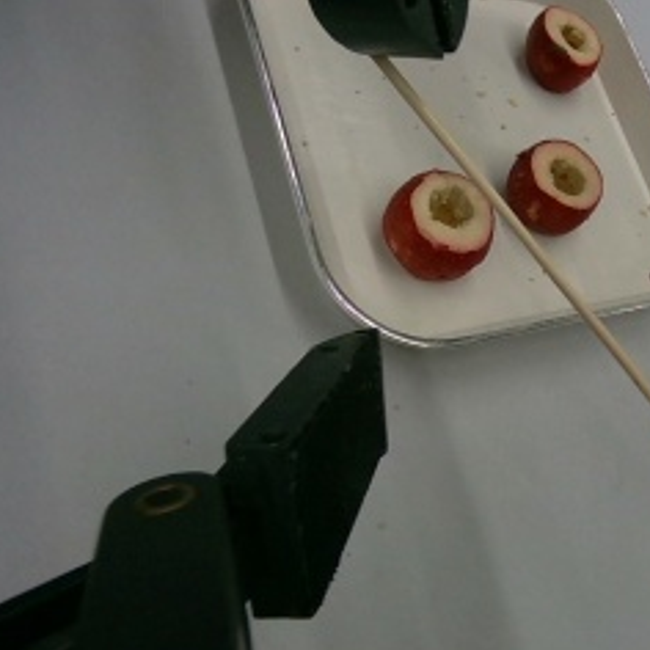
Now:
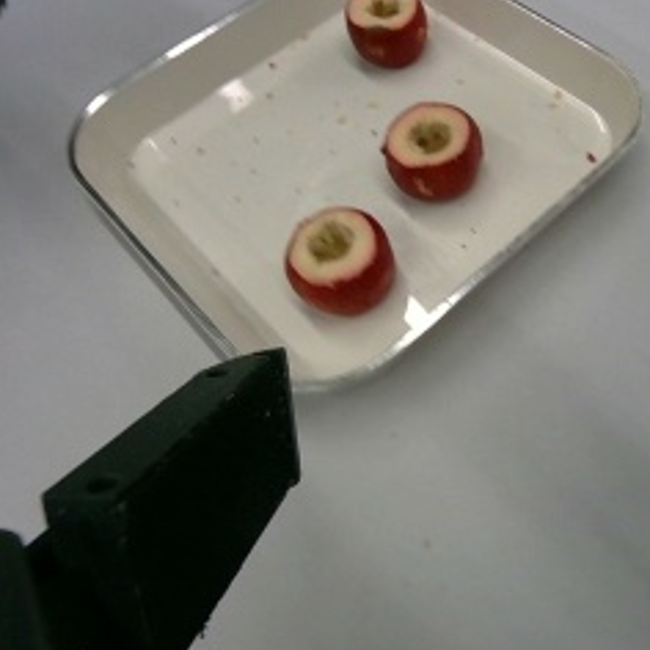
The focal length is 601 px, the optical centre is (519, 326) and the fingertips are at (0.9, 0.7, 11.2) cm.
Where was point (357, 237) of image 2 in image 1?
[475, 219]
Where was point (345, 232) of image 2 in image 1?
[463, 206]
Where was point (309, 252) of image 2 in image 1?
[428, 201]
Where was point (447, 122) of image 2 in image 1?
[585, 176]
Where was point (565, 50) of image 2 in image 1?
out of view
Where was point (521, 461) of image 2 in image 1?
[492, 495]
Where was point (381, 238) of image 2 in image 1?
[491, 233]
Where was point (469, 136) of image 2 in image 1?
[596, 200]
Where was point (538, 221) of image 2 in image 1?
[599, 309]
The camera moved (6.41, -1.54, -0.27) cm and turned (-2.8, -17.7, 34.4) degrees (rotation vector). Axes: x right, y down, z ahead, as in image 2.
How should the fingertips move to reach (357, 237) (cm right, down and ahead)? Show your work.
In image 1: (475, 219)
Lens distortion: small
Corrected for the turn = (475, 219) rotated by (2.8, 17.7, -34.4) degrees = (589, 178)
Disparity in x = 589 - 357 = 232 px
Pixels from centre = 589 - 519 = 70 px
Depth = (focal length * move right - pixels from centre * move ahead) / disparity = (601 * 6.41 - 70 * (-0.27)) / 232 = (3852.41 - (-18.9)) / 232 = 3871.31 / 232 = 16.7 cm
Right of the camera = (x - centre x) * depth / focal length = (357 - 519) * 16.7 / 601 = -4.5 cm
Down from the camera = (y - centre y) * depth / focal length = (237 - 326) * 16.7 / 601 = -2.5 cm
From the fingertips = (right, down, depth) - fingertips = (-4.5, -2.5, 16.7) - (0.9, 0.7, 11.2) = (-5.4, -3.2, 5.5) cm
Between the fingers? no
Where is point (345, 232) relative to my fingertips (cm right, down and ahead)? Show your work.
In image 1: (463, 206)
Lens distortion: small
Corrected for the turn = (463, 206) rotated by (2.8, 17.7, -34.4) degrees = (572, 175)
Disparity in x = 572 - 345 = 227 px
Pixels from centre = 572 - 519 = 53 px
Depth = (focal length * move right - pixels from centre * move ahead) / disparity = (601 * 6.41 - 53 * (-0.27)) / 227 = (3852.41 - (-14.31)) / 227 = 3866.72 / 227 = 17.0 cm
Right of the camera = (x - centre x) * depth / focal length = (345 - 519) * 17.0 / 601 = -4.9 cm
Down from the camera = (y - centre y) * depth / focal length = (232 - 326) * 17.0 / 601 = -2.7 cm
From the fingertips = (right, down, depth) - fingertips = (-4.9, -2.7, 17.0) - (0.9, 0.7, 11.2) = (-5.8, -3.4, 5.8) cm
Between the fingers? no
